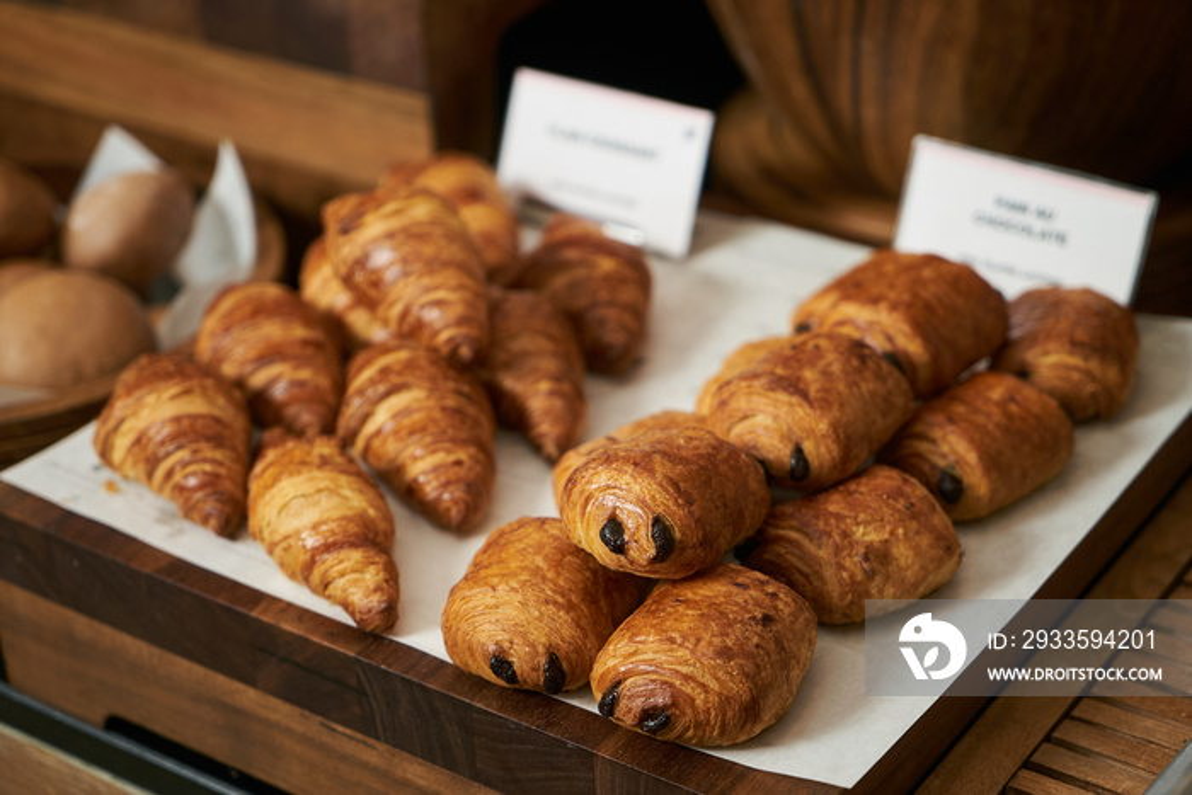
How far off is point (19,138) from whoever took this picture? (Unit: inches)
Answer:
44.9 in
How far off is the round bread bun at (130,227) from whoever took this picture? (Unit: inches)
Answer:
35.6 in
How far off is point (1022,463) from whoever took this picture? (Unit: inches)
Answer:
26.9 in
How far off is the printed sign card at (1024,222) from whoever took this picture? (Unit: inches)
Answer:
31.8 in
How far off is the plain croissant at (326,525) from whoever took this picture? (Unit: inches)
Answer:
25.6 in
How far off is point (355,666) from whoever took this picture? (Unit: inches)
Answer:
24.8 in
